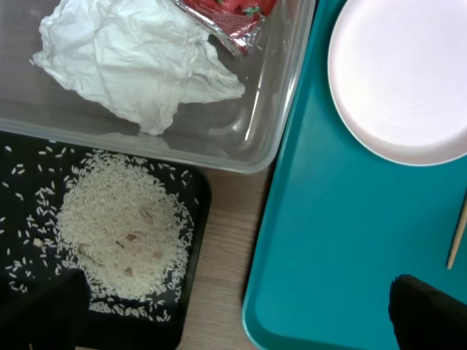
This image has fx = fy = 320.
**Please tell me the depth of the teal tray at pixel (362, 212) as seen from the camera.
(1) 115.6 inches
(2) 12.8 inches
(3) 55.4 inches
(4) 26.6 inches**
2

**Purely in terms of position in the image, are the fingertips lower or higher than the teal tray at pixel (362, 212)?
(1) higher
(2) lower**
2

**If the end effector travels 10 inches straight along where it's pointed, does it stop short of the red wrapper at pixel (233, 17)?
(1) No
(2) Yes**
1

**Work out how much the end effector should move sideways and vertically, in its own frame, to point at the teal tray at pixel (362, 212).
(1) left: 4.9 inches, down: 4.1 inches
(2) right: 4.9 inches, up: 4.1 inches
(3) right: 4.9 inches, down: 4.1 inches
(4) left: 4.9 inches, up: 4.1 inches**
3

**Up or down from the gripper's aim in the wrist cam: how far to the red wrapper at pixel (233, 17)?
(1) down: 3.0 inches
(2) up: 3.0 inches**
2

